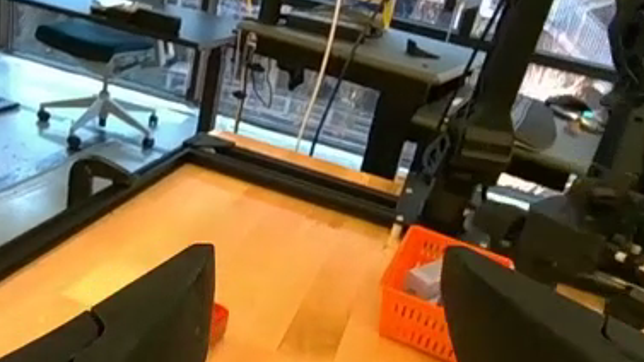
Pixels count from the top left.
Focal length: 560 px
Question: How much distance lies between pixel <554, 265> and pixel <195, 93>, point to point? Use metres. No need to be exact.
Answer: About 3.20 m.

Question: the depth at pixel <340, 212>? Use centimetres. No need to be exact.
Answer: It's 75 cm away.

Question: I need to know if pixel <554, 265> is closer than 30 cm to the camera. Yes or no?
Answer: No

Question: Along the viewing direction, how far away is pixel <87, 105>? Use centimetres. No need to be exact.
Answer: 300 cm from the camera.

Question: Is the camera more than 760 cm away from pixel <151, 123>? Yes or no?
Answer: No

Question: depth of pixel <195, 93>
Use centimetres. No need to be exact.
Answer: It's 341 cm away.

